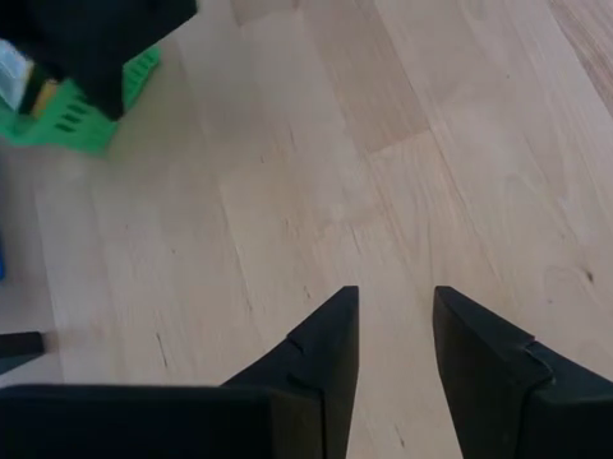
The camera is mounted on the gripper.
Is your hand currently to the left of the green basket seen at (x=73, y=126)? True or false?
false
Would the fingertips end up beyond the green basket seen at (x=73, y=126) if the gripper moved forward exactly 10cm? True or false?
false
